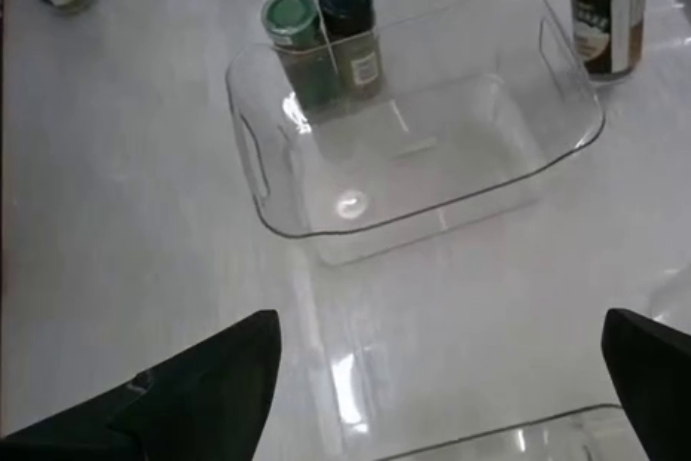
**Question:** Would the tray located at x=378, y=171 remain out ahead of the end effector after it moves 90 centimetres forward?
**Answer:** nope

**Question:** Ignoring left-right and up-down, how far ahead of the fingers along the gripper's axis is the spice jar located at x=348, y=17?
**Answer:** around 32.7 centimetres

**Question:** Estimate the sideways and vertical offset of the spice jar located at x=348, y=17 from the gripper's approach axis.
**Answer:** 5.7 centimetres left, then 9.8 centimetres up

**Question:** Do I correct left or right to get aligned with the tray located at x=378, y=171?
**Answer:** left

